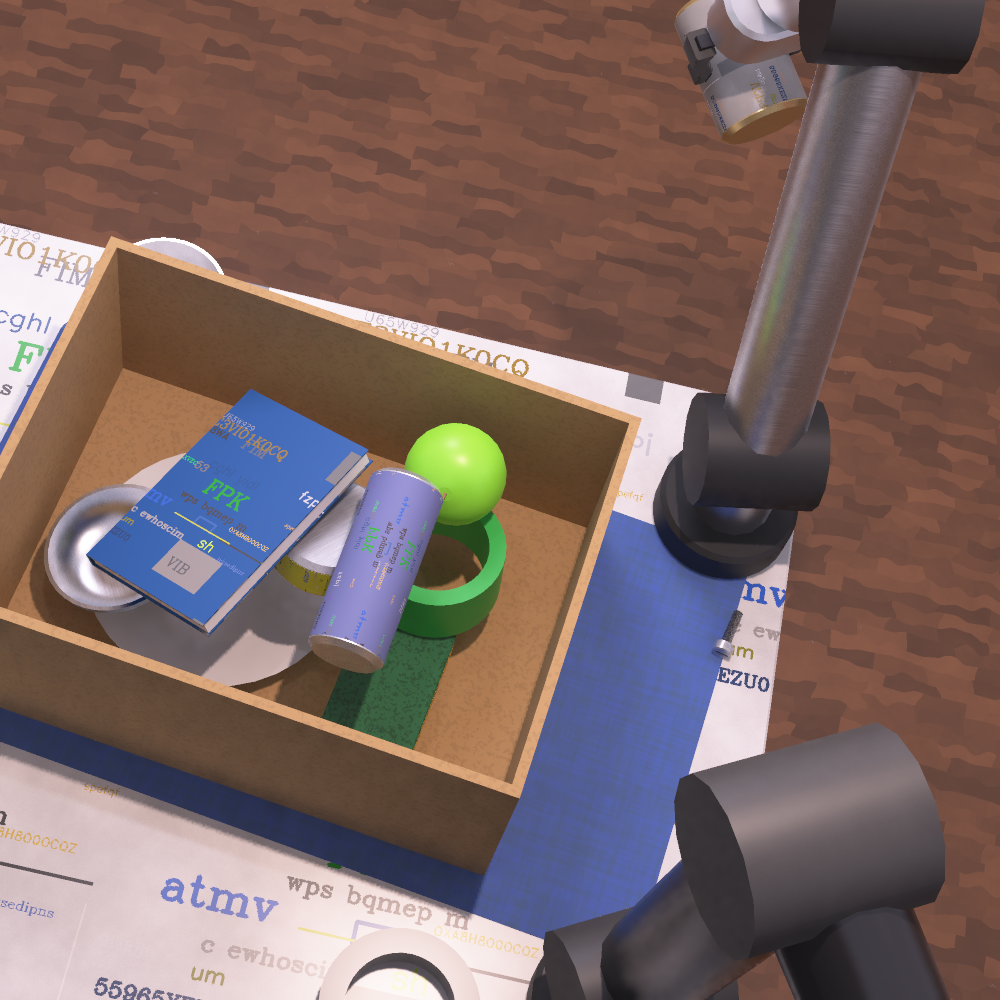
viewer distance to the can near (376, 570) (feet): 4
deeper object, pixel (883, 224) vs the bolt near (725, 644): pixel (883, 224)
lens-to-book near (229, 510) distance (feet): 5
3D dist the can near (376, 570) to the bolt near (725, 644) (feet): 1
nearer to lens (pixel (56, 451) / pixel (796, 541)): pixel (56, 451)
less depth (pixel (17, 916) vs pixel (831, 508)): pixel (17, 916)
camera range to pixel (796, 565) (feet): 8
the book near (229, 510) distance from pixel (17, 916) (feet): 1
